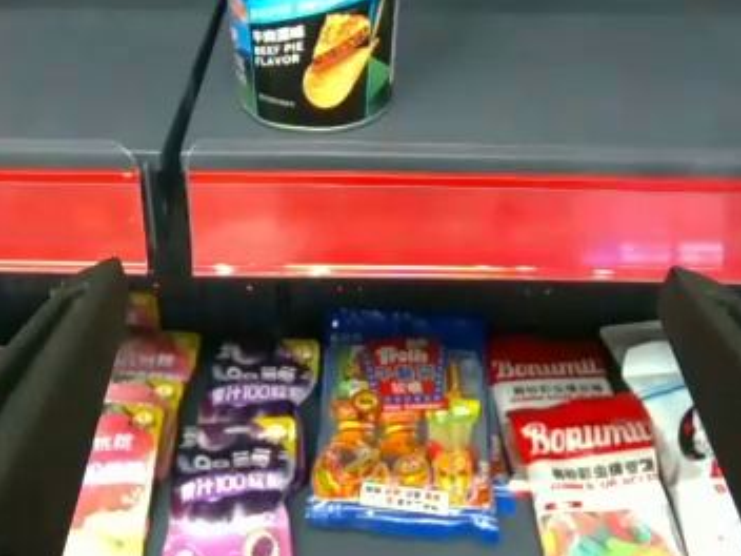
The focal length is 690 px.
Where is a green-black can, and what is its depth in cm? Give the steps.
Pixel: (306, 24)
Edge pixels: (232, 29), (394, 29)
Apparent size = 394 - 232 = 162 px
Real size ~ 5.7 cm
Distance from the camera = focal length * real size / apparent size = 690 * 5.7 / 162 = 24.3 cm
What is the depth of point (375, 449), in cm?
58.3
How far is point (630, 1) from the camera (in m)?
0.354
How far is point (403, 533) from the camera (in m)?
0.547
